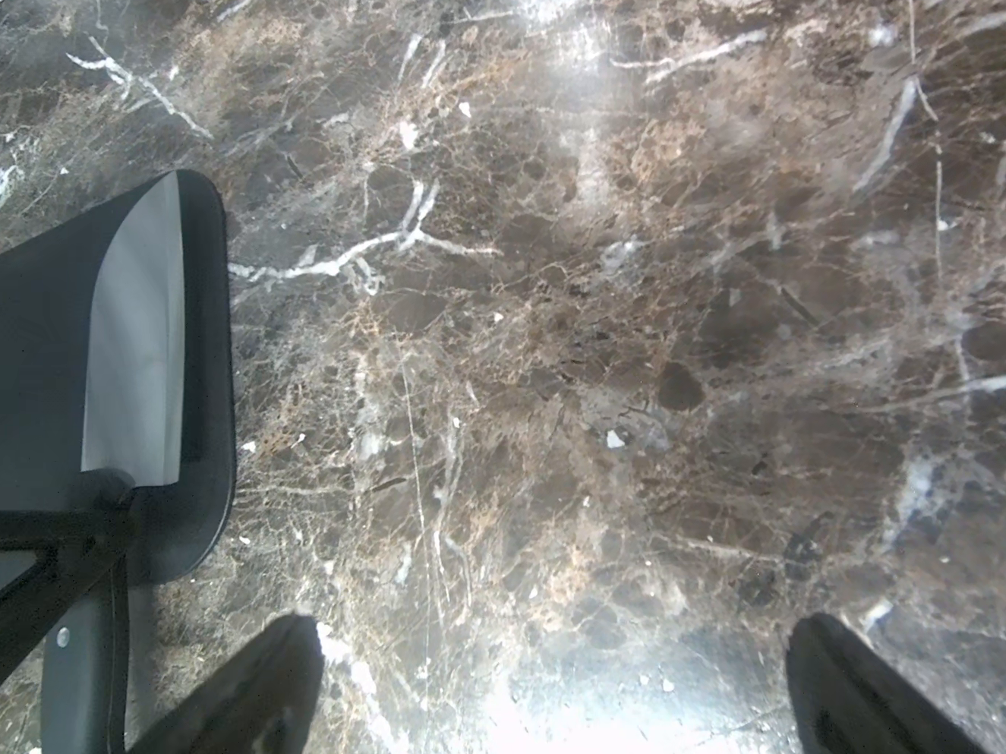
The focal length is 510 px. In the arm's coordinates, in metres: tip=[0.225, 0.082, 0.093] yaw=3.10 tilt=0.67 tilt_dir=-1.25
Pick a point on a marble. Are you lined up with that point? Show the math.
Marble: at (753, 206)
Going straight down, the gripper lands at: (619, 535)
Error right in the picture ≈ 0.052 m
Error up in the picture ≈ 0.112 m
Picture right, in the arm's axes = (cos(yaw), sin(yaw)) = (cos(3.10), sin(3.10)) = (-0.999, 0.042)
Picture up, in the arm's axes = (-sin(yaw), cos(yaw)) = (-0.042, -0.999)
Move = error right × picture right + error up × picture up = 0.052 × (-0.999, 0.042) + 0.112 × (-0.042, -0.999) = (-0.057, -0.110) m
Target = tip + move = (0.225, 0.082) + (-0.057, -0.110) = (0.168, -0.028) m
Distance to move = √((-0.057)² + (-0.110)²) = 0.124 m
Lined up (within 0.02 m)? 0.124 ≥ 0.02, so no
